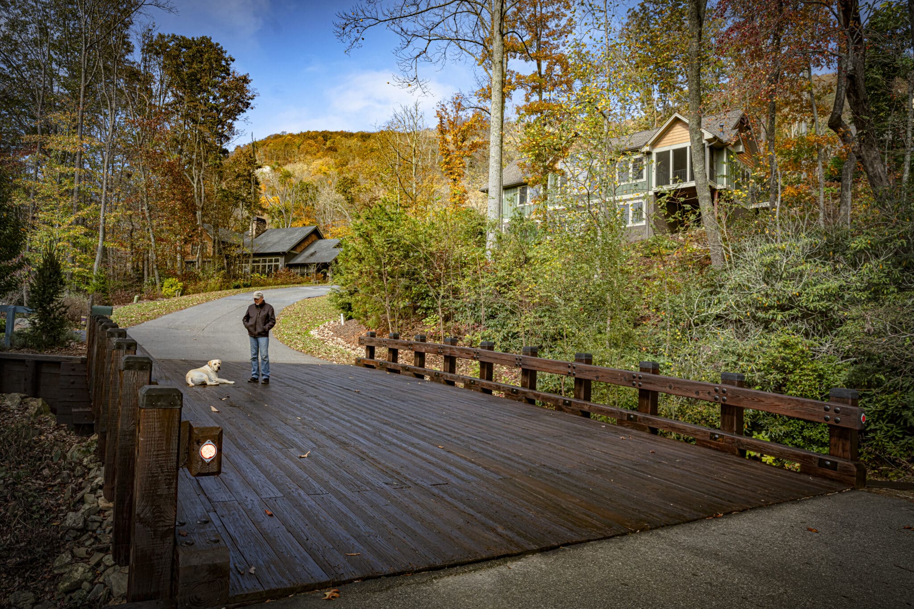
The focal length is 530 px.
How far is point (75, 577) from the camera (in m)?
3.37
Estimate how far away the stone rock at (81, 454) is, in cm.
667.6
